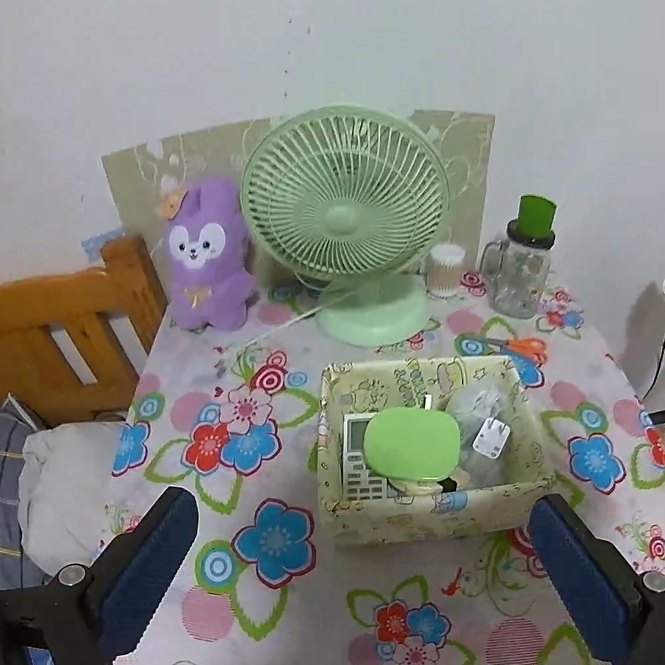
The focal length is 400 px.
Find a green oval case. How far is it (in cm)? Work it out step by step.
Pixel: (412, 445)
Endpoints: (362, 446), (460, 446)
Size in pixels = 460 − 362 = 98 px
True size ≈ 9.3 cm
Distance = focal length × true size ÷ size in pixels = 400 × 9.3 ÷ 98 = 38.0 cm
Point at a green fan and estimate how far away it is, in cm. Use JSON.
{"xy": [347, 226], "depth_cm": 37.5}
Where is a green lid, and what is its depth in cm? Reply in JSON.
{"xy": [537, 217], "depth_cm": 47.0}
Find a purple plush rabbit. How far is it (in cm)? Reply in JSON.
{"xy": [205, 256], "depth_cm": 51.7}
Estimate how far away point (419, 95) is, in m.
0.459
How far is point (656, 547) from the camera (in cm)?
32.9
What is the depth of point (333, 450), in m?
0.355
